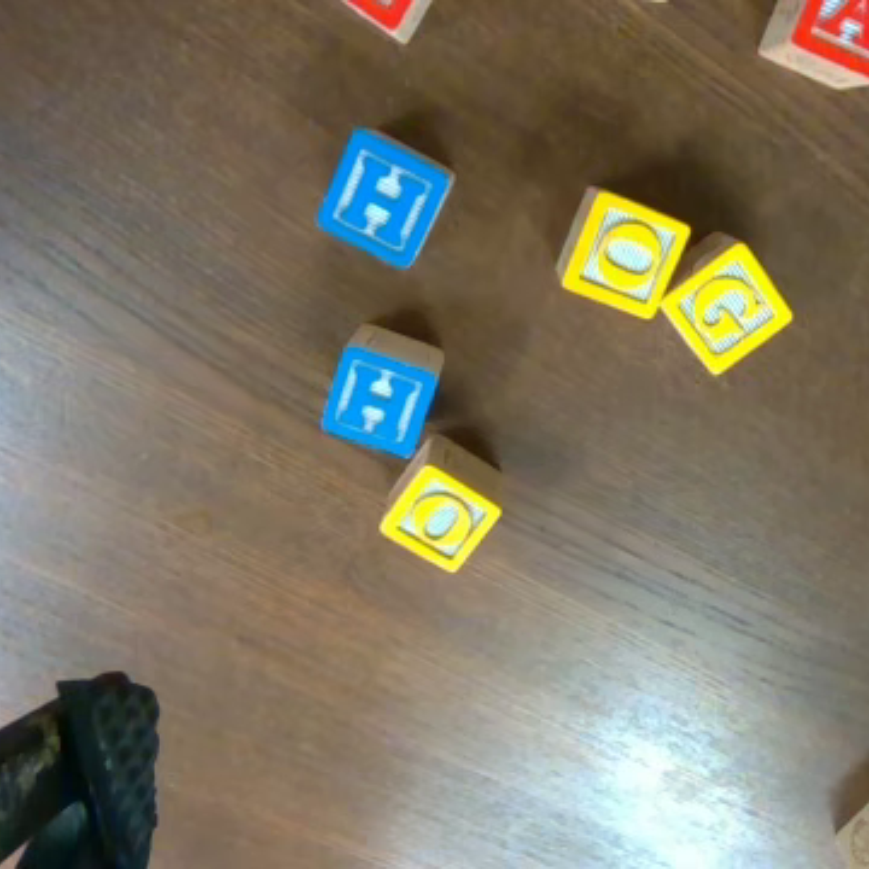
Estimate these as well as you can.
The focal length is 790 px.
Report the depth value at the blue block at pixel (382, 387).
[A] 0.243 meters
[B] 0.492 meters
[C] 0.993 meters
[A]
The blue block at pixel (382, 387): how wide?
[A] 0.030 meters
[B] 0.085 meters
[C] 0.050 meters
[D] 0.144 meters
[A]
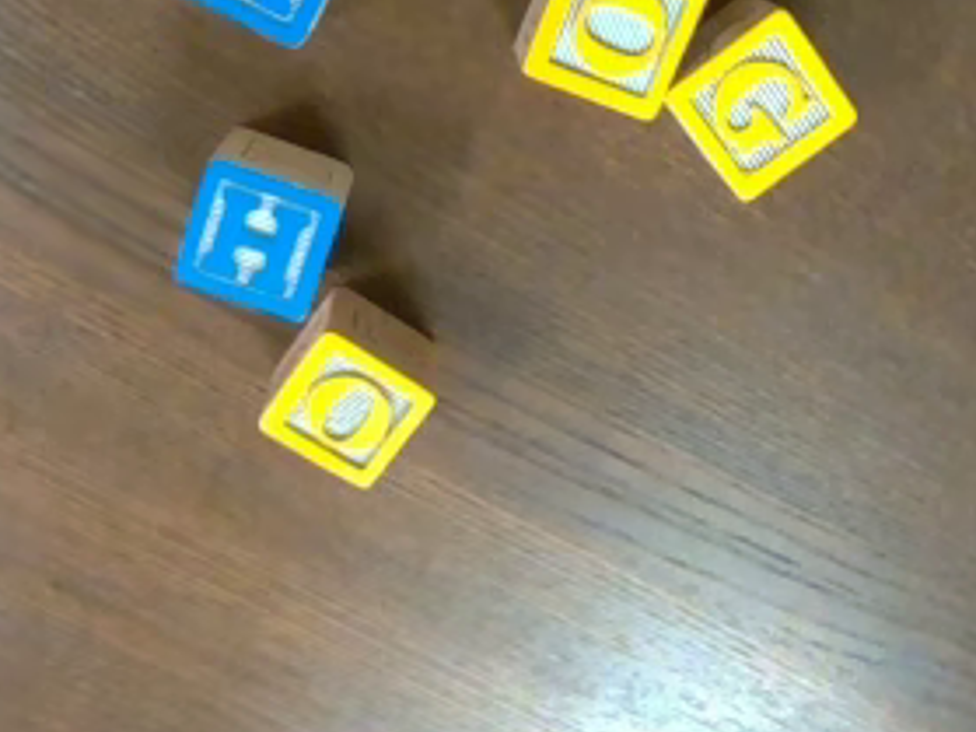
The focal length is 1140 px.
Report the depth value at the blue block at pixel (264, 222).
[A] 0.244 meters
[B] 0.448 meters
[A]
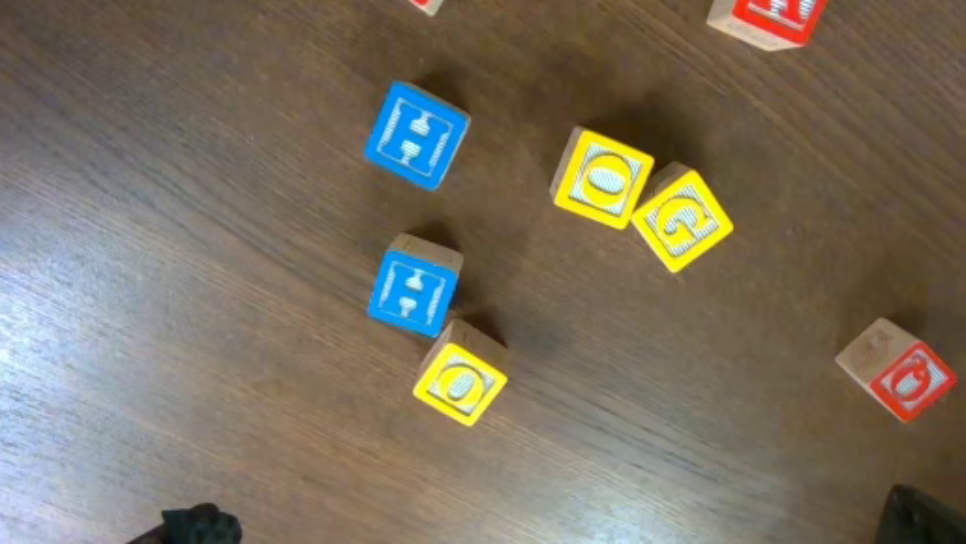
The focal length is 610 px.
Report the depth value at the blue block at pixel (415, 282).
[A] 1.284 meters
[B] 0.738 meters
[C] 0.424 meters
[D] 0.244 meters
[D]
